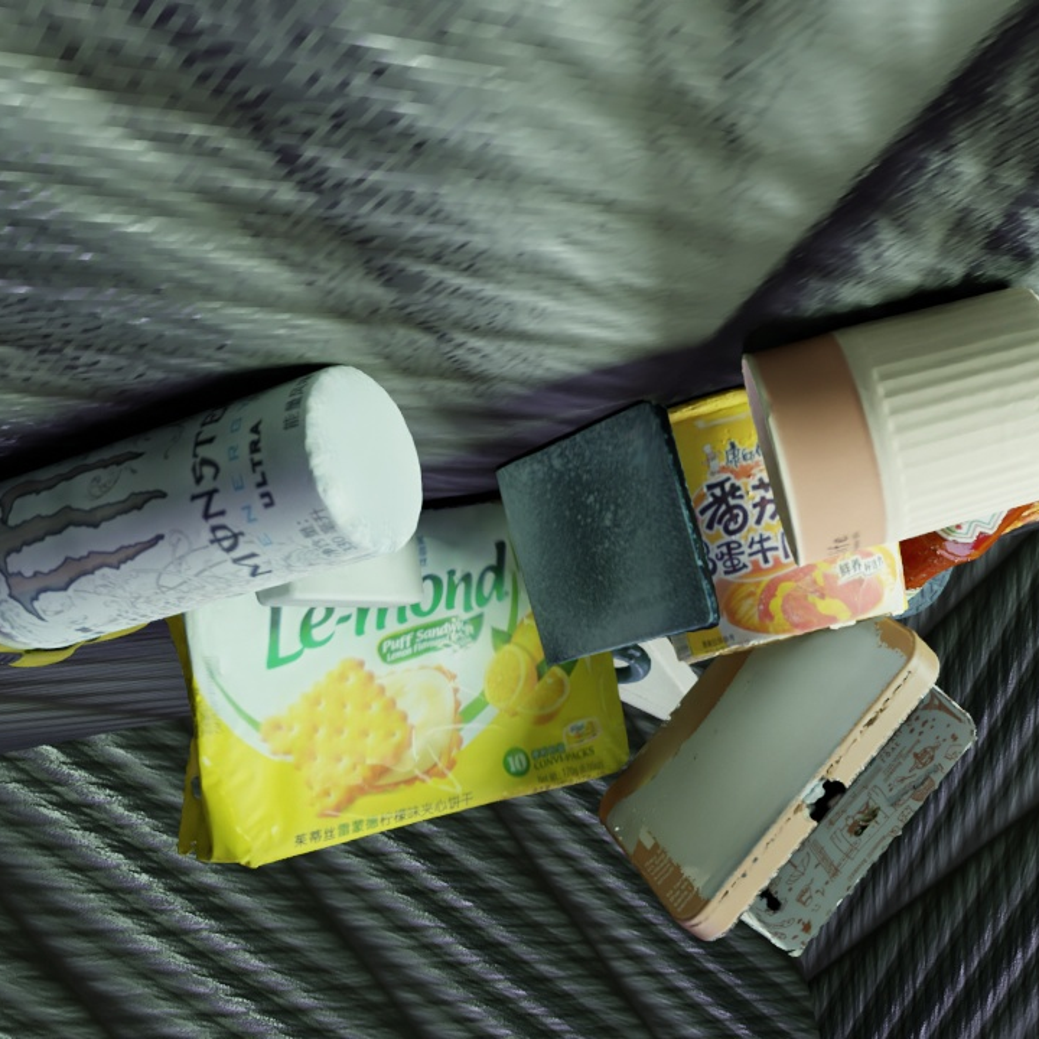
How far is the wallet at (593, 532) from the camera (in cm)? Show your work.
Edge pixels: (576, 430), (635, 644)
True span ~ 9.8 cm
Apparent span = sqrt((635 - 576)**2 + (644 - 430)**2) = 222 px
Focal length ~ 1320 px
Distance from the camera = focal length * true span / apparent span = 1320 * 9.8 / 222 = 58.3 cm
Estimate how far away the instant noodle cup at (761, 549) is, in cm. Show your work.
Edge pixels: (738, 390), (738, 649)
True span ~ 12.1 cm
Apparent span = 649 - 390 = 259 px
Distance from the camera = focal length * true span / apparent span = 1320 * 12.1 / 259 = 61.7 cm
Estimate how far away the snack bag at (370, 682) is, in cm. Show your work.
Edge pixels: (185, 770), (614, 658)
True span ~ 23.0 cm
Apparent span = sqrt((614 - 185)**2 + (770 - 658)**2) = 443 px
Distance from the camera = focal length * true span / apparent span = 1320 * 23.0 / 443 = 68.5 cm
